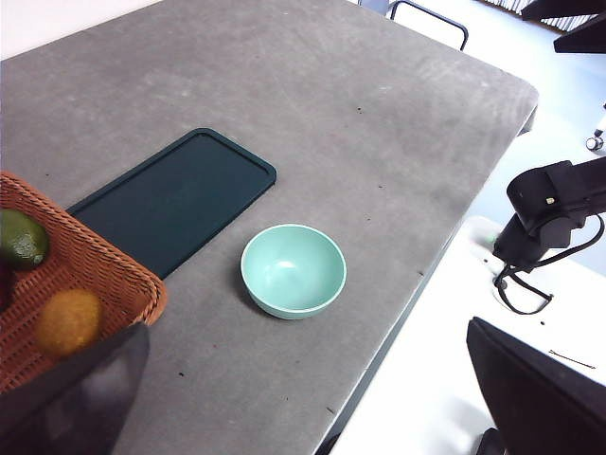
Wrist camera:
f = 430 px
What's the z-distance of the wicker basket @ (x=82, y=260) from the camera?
~18.9 inches
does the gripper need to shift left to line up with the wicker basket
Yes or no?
Yes
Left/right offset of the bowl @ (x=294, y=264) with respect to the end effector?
Left 0.9 inches
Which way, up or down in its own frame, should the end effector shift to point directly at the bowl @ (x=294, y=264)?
Down
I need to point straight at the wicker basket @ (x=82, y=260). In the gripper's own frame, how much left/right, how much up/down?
Left 10.0 inches and down 5.1 inches
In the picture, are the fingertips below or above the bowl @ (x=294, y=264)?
Below
